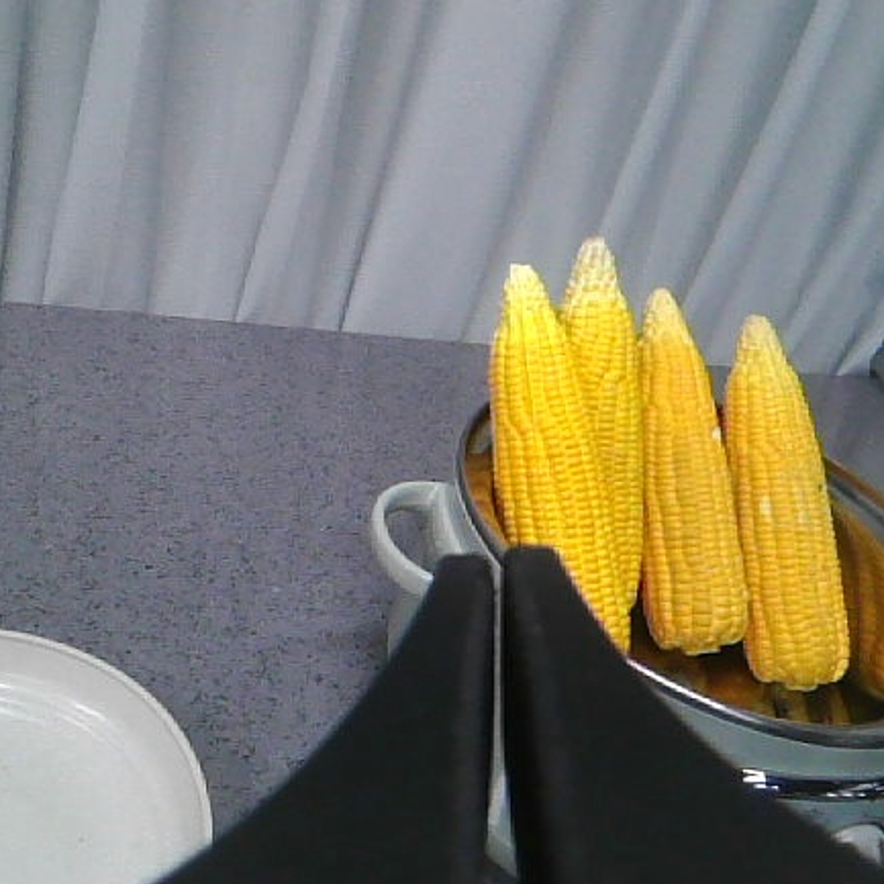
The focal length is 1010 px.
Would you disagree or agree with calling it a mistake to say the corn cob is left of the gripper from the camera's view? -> Agree.
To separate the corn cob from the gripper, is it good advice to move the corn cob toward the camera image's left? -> No.
